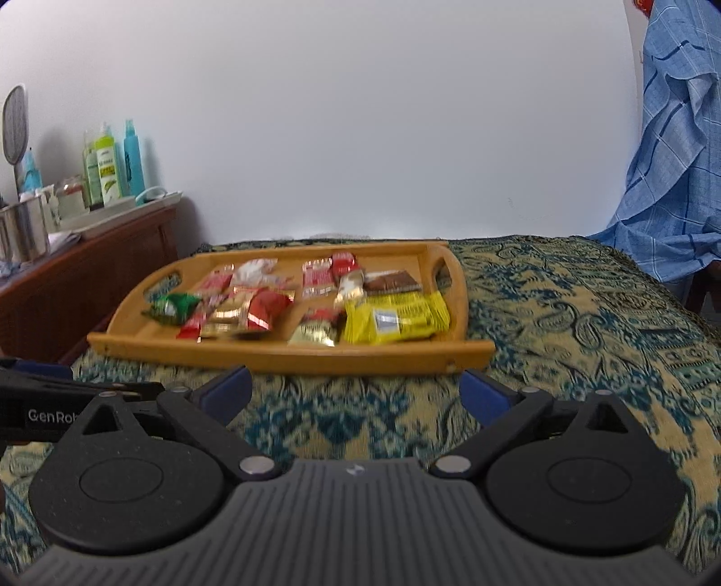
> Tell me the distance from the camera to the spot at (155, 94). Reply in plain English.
The distance between the lens and the spot at (155, 94) is 584 millimetres.
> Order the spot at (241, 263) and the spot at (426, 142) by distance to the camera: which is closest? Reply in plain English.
Between the spot at (241, 263) and the spot at (426, 142), the lens is nearest to the spot at (241, 263).
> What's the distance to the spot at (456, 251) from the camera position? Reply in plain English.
The scene depth at the spot at (456, 251) is 501 millimetres.
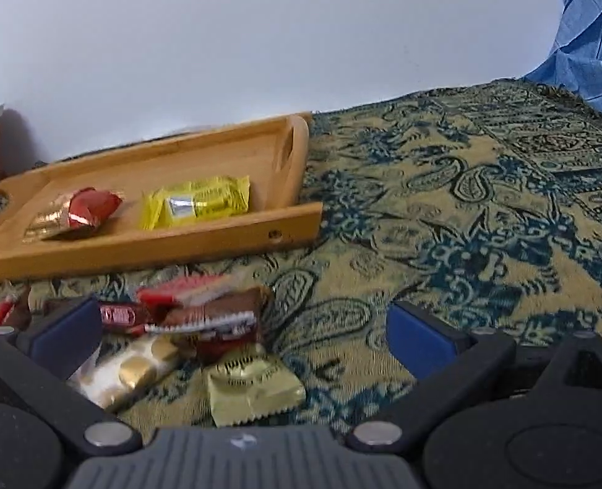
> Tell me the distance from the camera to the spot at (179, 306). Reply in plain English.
The distance between the lens and the spot at (179, 306) is 221 millimetres.
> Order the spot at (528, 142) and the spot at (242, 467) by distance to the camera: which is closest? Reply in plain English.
Between the spot at (528, 142) and the spot at (242, 467), the lens is nearest to the spot at (242, 467).
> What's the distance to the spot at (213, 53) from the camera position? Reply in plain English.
The scene depth at the spot at (213, 53) is 662 millimetres.
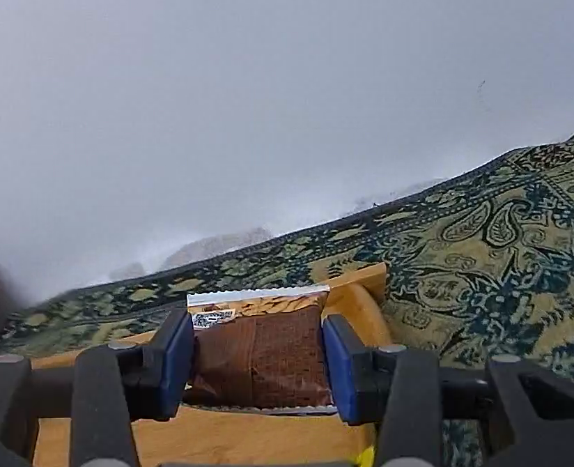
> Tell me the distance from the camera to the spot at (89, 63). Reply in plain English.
The distance between the lens and the spot at (89, 63) is 505 millimetres.
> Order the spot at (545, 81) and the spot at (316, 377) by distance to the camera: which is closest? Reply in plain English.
Between the spot at (545, 81) and the spot at (316, 377), the lens is nearest to the spot at (316, 377).
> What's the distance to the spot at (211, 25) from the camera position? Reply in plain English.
The scene depth at the spot at (211, 25) is 486 millimetres.
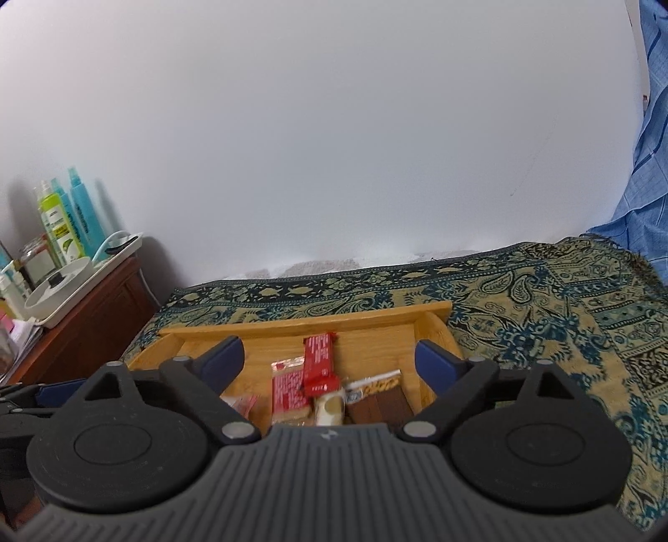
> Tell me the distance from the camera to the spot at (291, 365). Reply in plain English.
The distance between the lens and the spot at (291, 365) is 301 millimetres.
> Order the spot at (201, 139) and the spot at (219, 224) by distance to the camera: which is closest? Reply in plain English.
Between the spot at (201, 139) and the spot at (219, 224), the lens is nearest to the spot at (201, 139).
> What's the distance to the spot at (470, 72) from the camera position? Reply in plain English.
The scene depth at the spot at (470, 72) is 356 millimetres.
